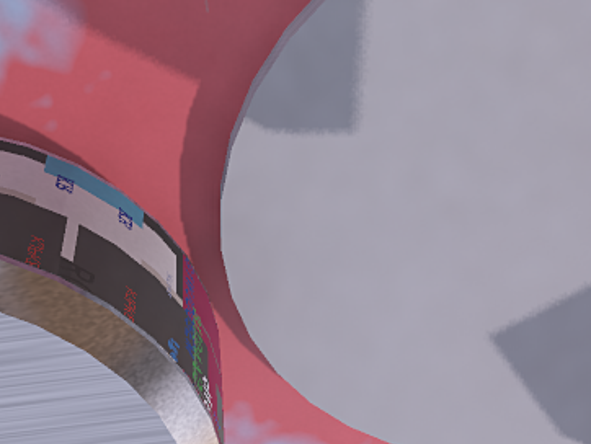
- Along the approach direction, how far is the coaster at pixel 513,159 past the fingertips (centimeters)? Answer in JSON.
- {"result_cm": 3.1}
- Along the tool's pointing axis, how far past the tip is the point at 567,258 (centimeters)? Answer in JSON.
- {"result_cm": 3.1}
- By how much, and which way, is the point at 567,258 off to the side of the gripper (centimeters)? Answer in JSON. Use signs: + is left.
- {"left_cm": -4.7}
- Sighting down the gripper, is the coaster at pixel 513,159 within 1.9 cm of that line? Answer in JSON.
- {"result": false}
